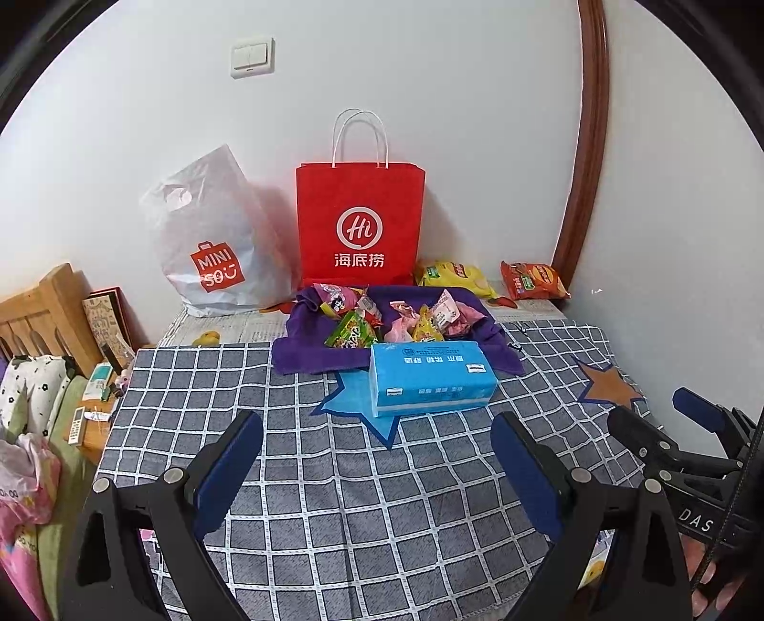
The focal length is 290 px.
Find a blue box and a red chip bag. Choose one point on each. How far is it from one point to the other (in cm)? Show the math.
Blue box: at (412, 378), depth ≈ 34.5 cm
Red chip bag: at (529, 281), depth ≈ 66.0 cm
Gap in the image plane ≈ 38.5 cm
Depth gap = 66.0 - 34.5 = 31.5 cm
Total distance = sqrt(gap in the image plane^2 + depth gap^2) = sqrt(38.5^2 + 31.5^2) = 49.7 cm
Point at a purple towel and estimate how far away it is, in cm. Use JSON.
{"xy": [301, 352], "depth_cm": 40.5}
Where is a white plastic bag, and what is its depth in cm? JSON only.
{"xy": [224, 262], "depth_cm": 47.4}
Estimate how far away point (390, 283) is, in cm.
59.0
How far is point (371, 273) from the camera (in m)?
0.574
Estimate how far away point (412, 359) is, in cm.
36.9
